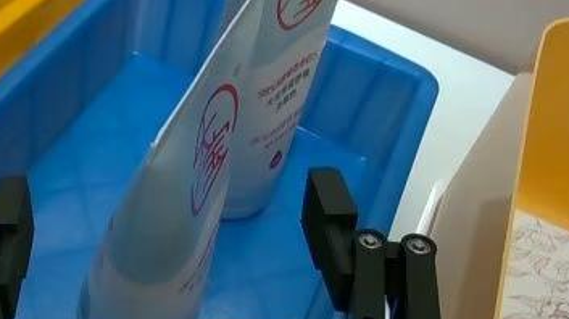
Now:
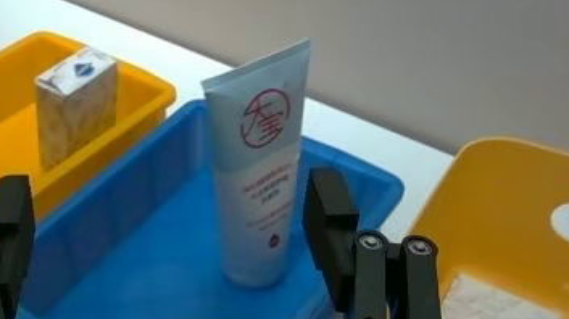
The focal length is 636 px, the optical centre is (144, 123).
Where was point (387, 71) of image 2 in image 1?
out of view
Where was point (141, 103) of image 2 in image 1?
out of view
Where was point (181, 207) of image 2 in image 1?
[116, 108]
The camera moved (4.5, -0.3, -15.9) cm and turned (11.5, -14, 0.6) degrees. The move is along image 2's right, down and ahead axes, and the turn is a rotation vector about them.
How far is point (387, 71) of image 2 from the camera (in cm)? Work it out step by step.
Same point in image 1: out of view, so can't triangulate
Estimated depth ≈ 55.9 cm
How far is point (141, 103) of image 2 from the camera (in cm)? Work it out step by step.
Same point in image 1: out of view, so can't triangulate
Estimated depth ≈ 55.1 cm
